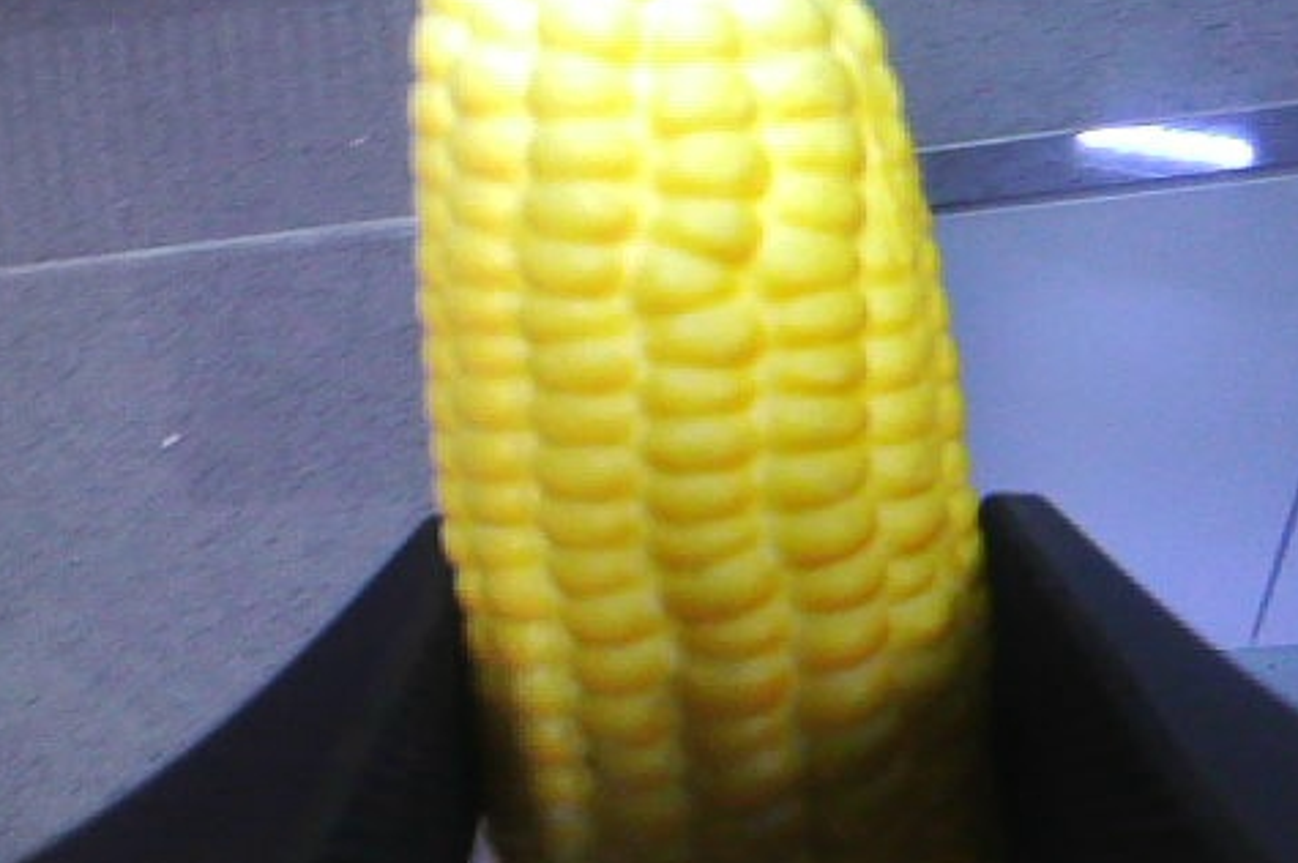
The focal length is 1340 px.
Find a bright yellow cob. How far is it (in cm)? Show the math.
Position in the image: (698, 411)
Edge pixels: (428, 348), (938, 289)
Size in pixels = √((938 − 428)² + (348 − 289)²) = 513 px
Actual size ≈ 3.8 cm
Distance = focal length × actual size / size in pixels = 1340 × 3.8 / 513 = 9.9 cm
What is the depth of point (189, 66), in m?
0.759
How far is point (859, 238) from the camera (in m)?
0.095
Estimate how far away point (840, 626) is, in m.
0.095
